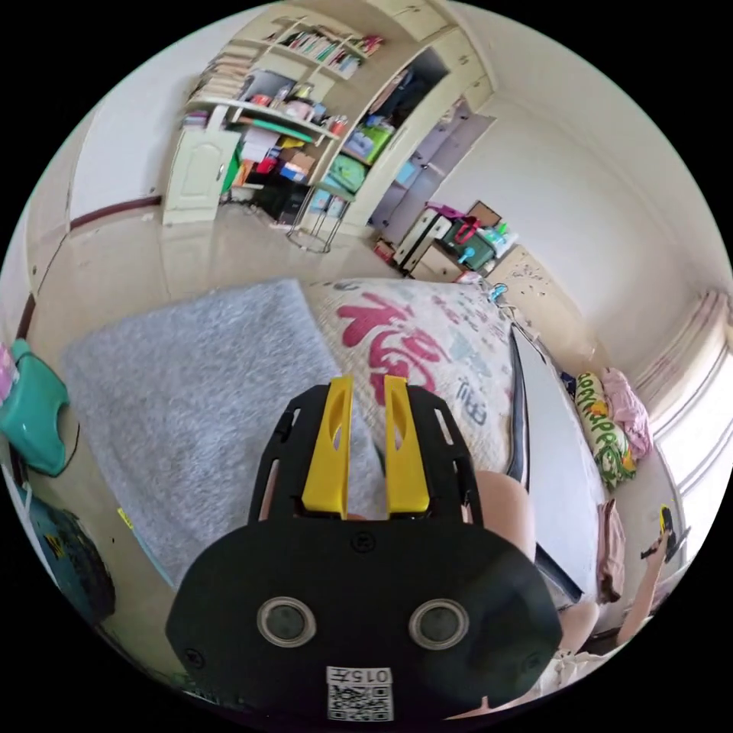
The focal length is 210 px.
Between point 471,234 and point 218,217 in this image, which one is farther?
point 471,234

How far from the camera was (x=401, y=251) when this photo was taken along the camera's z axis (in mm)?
3016

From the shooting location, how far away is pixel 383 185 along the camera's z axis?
102.69 inches

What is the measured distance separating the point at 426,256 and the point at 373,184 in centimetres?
143.4

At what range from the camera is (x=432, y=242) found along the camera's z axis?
2.618 meters

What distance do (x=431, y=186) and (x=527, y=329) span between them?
280.0cm

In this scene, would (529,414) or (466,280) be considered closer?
(529,414)

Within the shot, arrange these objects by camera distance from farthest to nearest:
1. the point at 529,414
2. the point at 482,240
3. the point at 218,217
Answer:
the point at 482,240, the point at 218,217, the point at 529,414

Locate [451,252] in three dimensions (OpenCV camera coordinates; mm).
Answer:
(1194, -1747, 2658)

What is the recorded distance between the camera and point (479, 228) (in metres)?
2.425

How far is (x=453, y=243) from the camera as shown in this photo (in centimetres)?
267.2

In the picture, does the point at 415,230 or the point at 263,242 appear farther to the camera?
the point at 415,230

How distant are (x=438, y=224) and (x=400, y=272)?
0.955 meters

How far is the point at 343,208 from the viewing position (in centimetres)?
259.3

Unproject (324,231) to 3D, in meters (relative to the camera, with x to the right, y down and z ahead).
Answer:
(-0.648, -2.118, 2.745)

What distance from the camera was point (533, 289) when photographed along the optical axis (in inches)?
102.16

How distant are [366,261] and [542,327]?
2.907 m

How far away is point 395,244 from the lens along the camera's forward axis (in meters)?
3.345

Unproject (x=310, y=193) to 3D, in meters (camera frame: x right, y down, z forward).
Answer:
(-0.670, -2.084, 1.899)

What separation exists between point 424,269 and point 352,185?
1625 mm

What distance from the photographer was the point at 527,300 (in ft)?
8.834

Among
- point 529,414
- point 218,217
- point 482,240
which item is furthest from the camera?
point 482,240

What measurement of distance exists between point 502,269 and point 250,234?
349.5 centimetres
